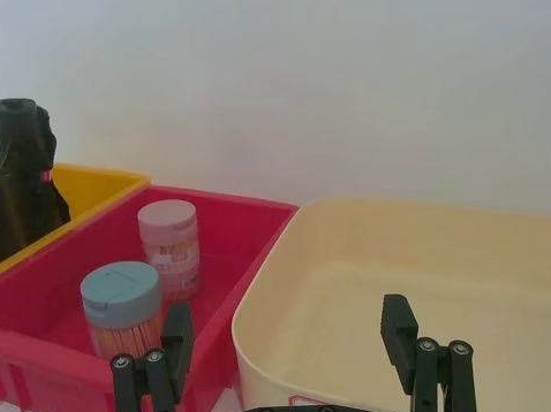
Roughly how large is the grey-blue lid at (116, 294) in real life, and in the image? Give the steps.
Physical span ≈ 4.9 cm
Edge pixels: (81, 294), (160, 294)
Apparent span = 160 − 81 = 79 px
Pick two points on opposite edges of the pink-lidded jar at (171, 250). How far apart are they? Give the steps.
Physical span ≈ 4.5 cm
Edge pixels: (146, 254), (198, 246)
Apparent span = √((198 − 146)² + (254 − 246)²) = 53 px
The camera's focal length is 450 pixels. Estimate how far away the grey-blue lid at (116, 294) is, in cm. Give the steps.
Distance from the camera = focal length × physical span ÷ apparent span = 450 × 4.9 ÷ 79 = 27.9 cm
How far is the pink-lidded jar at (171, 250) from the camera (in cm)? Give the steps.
Distance from the camera = focal length × physical span ÷ apparent span = 450 × 4.5 ÷ 53 = 38.2 cm
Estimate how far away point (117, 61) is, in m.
0.538
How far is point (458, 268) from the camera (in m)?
0.429
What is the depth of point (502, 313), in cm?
39.5
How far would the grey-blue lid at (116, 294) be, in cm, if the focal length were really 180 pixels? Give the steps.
Distance from the camera = focal length × physical span ÷ apparent span = 180 × 4.9 ÷ 79 = 11.2 cm
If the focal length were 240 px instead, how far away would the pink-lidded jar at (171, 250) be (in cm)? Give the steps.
Distance from the camera = focal length × physical span ÷ apparent span = 240 × 4.5 ÷ 53 = 20.4 cm
